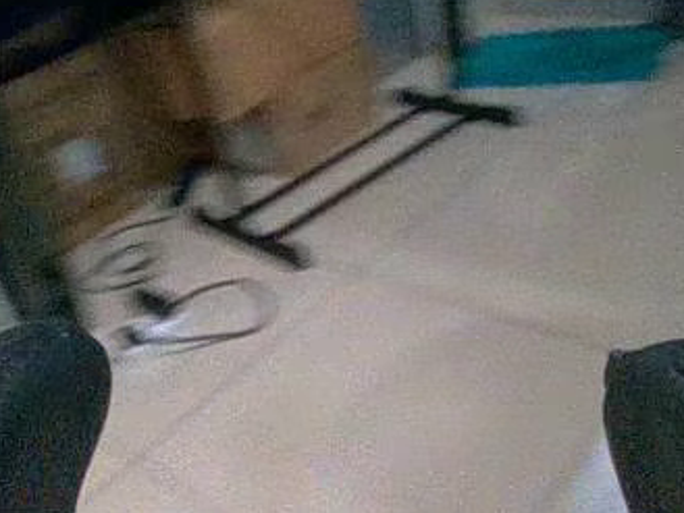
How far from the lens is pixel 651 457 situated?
9.1 cm

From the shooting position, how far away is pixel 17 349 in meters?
0.083

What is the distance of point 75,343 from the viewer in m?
0.091

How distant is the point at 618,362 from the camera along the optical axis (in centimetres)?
10.5
